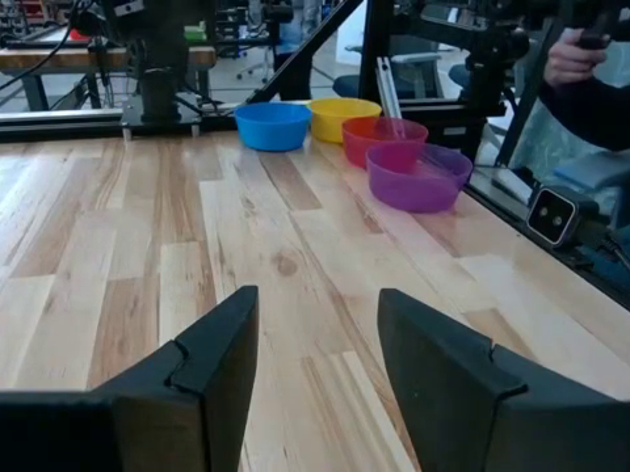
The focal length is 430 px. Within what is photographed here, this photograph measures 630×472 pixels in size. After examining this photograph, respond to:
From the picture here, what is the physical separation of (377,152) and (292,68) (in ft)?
0.946

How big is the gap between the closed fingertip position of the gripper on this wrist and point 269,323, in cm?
21.6

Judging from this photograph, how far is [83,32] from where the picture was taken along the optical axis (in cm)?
77.2

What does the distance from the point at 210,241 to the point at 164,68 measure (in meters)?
0.373

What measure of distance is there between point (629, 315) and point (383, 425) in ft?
0.770

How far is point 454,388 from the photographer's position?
0.071 m

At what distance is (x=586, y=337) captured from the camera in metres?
0.325

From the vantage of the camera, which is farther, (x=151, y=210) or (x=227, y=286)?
(x=151, y=210)

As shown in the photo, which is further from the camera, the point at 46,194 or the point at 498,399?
the point at 46,194

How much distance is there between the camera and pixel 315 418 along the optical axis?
0.250 metres

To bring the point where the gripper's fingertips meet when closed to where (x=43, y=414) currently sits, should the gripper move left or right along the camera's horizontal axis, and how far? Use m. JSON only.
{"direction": "left", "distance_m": 0.024}

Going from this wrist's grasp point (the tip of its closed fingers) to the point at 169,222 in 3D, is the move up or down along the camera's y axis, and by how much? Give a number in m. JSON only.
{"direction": "up", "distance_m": 0.035}

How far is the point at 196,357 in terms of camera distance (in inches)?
2.65

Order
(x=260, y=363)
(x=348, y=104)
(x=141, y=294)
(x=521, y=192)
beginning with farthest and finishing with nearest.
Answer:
1. (x=348, y=104)
2. (x=521, y=192)
3. (x=141, y=294)
4. (x=260, y=363)

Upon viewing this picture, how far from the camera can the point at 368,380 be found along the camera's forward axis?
277 millimetres

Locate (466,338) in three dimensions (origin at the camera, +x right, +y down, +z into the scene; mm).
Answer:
(27, 18, 78)

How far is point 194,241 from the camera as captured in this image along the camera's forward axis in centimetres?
41.0

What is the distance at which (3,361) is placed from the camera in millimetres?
267

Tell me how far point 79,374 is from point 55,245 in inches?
6.99

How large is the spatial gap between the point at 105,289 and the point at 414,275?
26.4 centimetres

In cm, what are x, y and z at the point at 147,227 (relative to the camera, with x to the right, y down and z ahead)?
(-17.5, -0.9, 43.1)

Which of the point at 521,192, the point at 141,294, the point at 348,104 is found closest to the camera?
the point at 141,294

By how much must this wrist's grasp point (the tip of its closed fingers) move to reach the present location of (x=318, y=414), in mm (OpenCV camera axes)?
(0, 86, 142)

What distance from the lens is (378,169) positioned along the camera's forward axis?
48.2 cm

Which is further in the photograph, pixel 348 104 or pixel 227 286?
pixel 348 104

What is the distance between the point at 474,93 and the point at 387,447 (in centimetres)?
62.7

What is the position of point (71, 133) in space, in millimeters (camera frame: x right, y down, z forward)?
(-397, -168, 662)
